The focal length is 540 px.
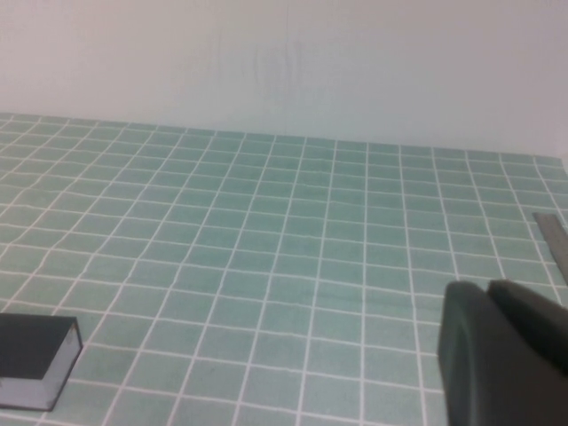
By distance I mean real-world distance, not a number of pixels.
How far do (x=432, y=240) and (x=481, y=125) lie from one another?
272 mm

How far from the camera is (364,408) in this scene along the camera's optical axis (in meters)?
0.436

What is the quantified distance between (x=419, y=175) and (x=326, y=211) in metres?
0.174

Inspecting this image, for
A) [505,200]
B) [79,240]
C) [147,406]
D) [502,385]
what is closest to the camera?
[502,385]

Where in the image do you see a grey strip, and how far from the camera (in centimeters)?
[555, 240], 63.9 centimeters

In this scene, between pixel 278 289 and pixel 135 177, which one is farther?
pixel 135 177

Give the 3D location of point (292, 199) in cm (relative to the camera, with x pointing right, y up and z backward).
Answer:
(1.4, 3.4, -71.0)

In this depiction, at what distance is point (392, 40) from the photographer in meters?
0.759

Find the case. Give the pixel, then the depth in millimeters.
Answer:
[35,356], 419 millimeters

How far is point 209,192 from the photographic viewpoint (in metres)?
0.718

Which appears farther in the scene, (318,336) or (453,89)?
(453,89)

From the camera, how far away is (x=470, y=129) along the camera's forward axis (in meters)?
0.820

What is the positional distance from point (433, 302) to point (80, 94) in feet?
2.124

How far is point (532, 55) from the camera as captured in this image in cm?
74.3

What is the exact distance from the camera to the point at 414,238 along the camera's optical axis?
0.640 meters

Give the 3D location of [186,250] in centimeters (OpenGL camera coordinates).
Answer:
(-10.7, -3.0, -60.7)

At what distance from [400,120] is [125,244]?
1.499 ft

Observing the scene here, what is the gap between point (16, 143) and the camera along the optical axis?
818 millimetres

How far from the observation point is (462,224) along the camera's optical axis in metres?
0.666
